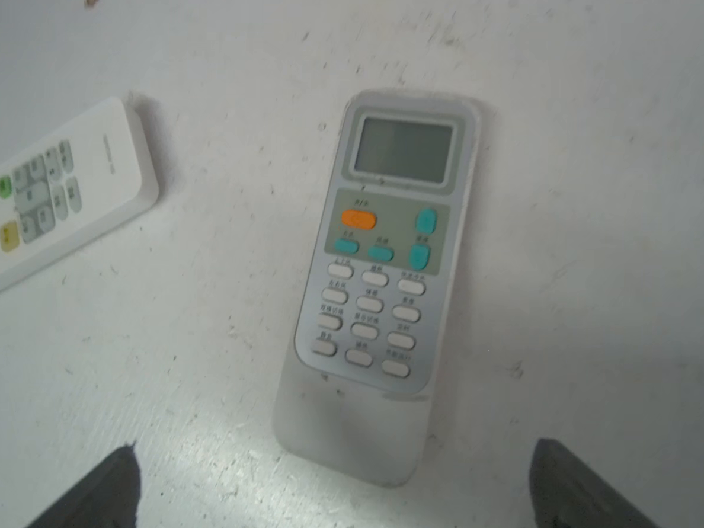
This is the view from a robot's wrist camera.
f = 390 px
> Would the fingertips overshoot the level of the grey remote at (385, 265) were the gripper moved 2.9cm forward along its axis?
No
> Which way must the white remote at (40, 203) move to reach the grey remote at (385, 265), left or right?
Right
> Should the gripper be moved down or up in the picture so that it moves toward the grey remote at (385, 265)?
Up
